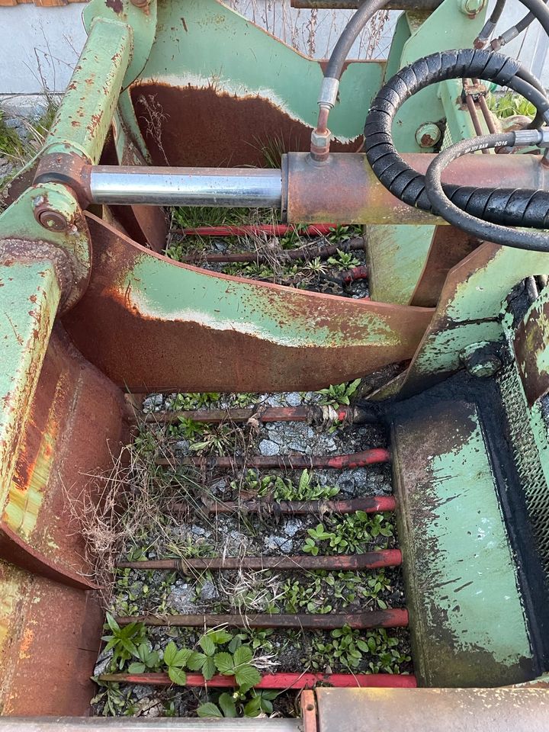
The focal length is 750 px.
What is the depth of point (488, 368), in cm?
124.7
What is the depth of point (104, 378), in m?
1.364
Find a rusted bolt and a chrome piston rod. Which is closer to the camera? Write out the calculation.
Rusted bolt: at (481, 359), depth ≈ 124.8 cm
Chrome piston rod: at (187, 187), depth ≈ 102.6 cm
Compare the depths: 102.6 < 124.8
Answer: chrome piston rod
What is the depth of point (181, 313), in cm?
125.1
